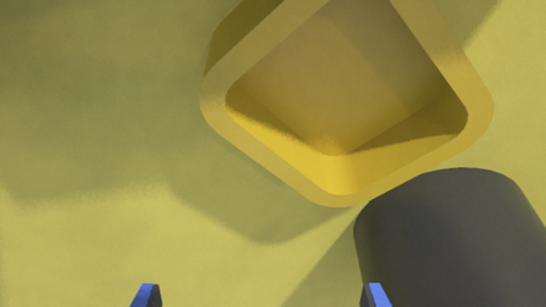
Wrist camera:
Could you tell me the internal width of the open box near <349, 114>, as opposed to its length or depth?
0.053 metres

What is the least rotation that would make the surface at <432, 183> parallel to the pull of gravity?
0°

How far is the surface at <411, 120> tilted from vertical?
1°

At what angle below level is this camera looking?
47°

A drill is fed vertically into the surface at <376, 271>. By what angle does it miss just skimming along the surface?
0°

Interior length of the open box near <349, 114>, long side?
0.062 metres

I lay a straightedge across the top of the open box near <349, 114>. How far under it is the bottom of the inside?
0.020 metres

